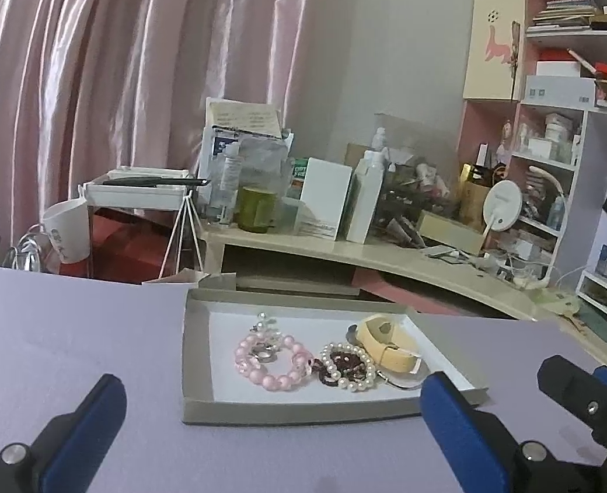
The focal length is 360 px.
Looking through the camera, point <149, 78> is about 86.0 cm away.
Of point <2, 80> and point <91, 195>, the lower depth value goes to point <91, 195>.
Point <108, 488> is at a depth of 15.8 cm.
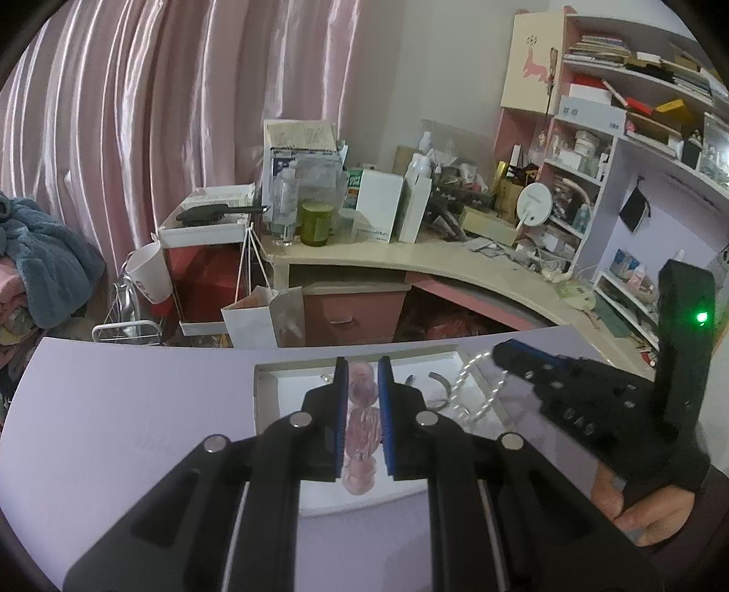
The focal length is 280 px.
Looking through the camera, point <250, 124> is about 71.7 cm away.
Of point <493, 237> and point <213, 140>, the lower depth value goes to point <213, 140>.
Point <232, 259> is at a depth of 67.4 cm.
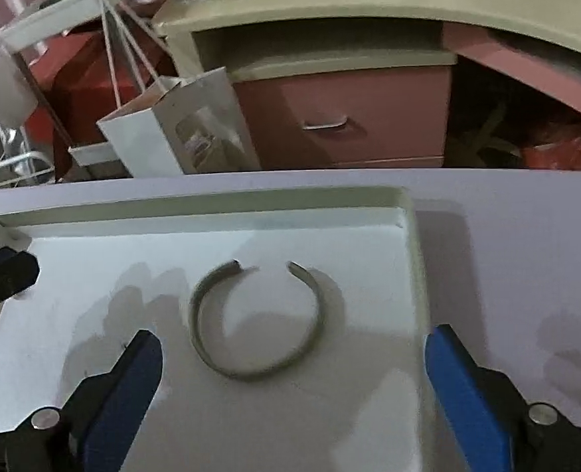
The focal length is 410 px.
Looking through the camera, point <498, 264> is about 19.3 cm away.
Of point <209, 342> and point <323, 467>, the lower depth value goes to point <323, 467>.
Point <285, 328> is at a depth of 19.5 cm.
